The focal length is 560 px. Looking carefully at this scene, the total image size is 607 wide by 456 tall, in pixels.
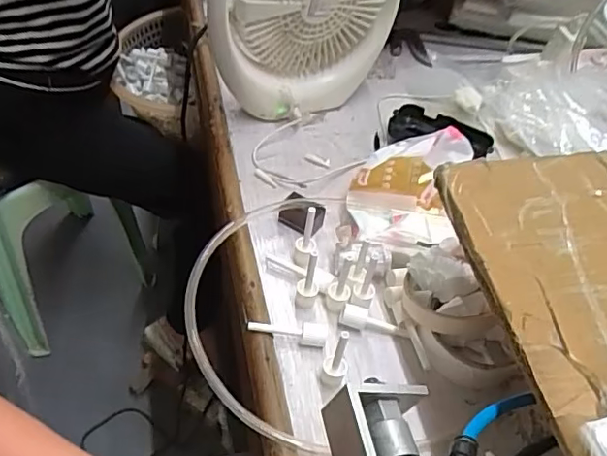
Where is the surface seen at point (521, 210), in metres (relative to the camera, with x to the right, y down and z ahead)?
(0.149, -0.010, 0.402)

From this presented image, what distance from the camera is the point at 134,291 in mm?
1356

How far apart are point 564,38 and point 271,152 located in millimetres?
376

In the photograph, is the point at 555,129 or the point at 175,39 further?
the point at 175,39

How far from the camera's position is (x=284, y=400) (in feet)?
1.368

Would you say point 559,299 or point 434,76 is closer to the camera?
point 559,299

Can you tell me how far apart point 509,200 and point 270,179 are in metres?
0.260

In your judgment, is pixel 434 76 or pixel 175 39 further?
pixel 175 39

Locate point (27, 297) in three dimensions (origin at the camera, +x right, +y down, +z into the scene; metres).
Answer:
(-0.547, 0.139, 1.071)

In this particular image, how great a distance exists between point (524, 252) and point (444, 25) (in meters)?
0.554

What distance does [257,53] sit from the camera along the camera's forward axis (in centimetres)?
62.0

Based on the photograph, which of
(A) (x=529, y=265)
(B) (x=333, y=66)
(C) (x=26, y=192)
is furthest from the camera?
(C) (x=26, y=192)

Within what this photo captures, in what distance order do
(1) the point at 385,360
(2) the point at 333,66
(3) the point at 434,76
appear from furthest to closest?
(3) the point at 434,76, (2) the point at 333,66, (1) the point at 385,360

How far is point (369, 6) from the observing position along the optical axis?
62.1cm

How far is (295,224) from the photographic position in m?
0.548

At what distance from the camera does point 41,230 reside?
4.790 feet

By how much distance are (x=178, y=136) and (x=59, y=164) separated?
20.6 cm

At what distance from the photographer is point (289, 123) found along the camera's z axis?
0.648 m

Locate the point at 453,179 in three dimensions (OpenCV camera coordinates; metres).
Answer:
(0.105, -0.032, 0.417)

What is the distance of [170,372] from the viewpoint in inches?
45.09

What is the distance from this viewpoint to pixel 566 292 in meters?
0.354

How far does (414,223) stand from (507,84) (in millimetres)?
230

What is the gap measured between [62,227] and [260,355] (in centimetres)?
118.5
